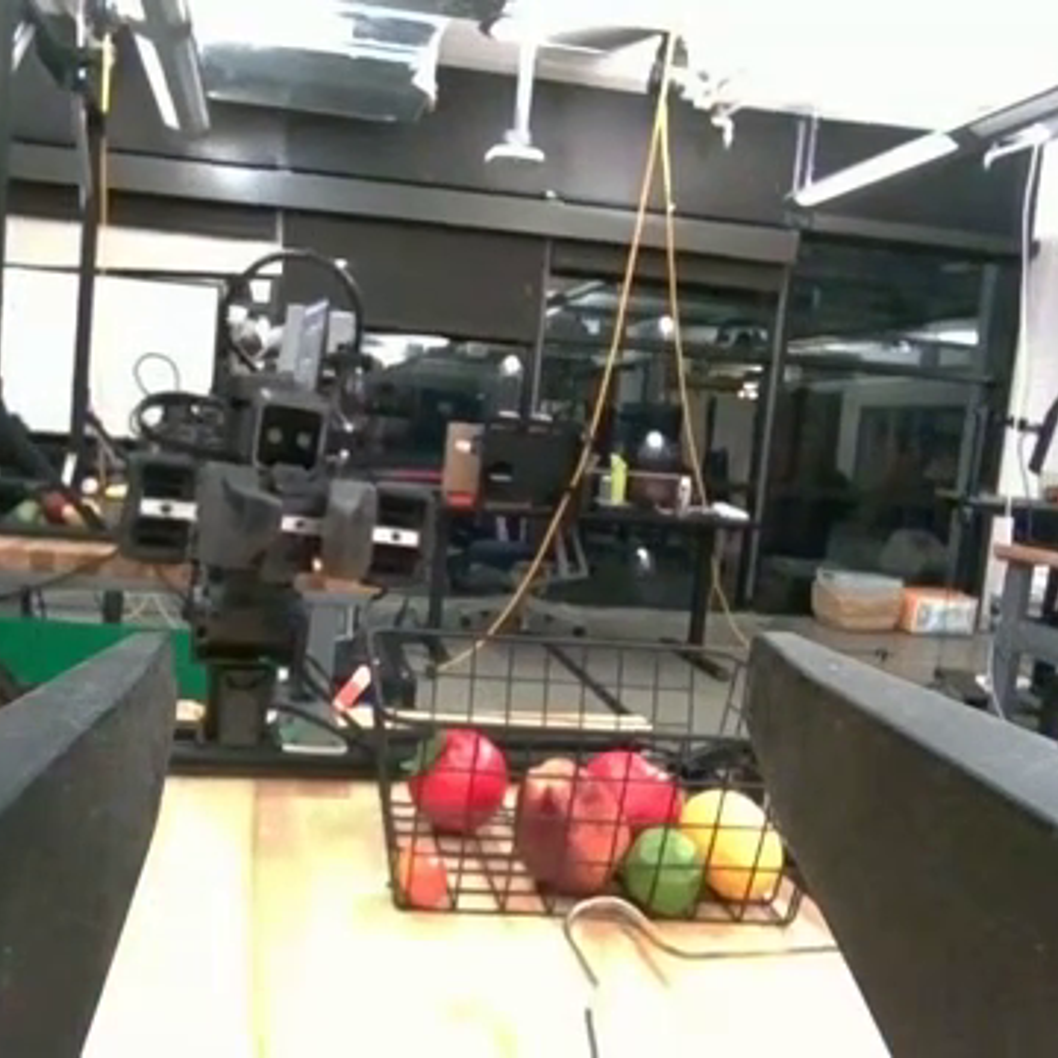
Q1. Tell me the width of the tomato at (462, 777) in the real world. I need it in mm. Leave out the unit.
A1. 69

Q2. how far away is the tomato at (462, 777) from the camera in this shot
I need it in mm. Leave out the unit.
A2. 642

